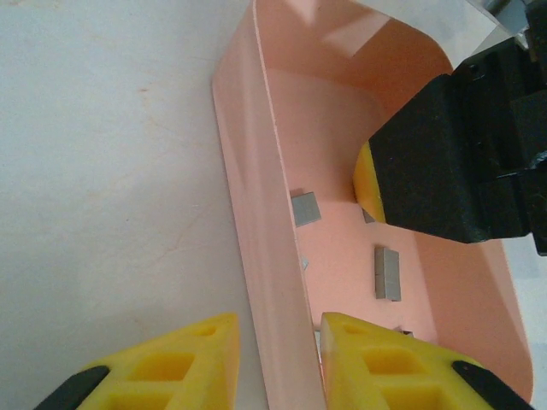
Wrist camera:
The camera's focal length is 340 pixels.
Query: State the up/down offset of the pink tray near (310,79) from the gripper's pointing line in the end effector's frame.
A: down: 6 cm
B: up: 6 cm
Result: B
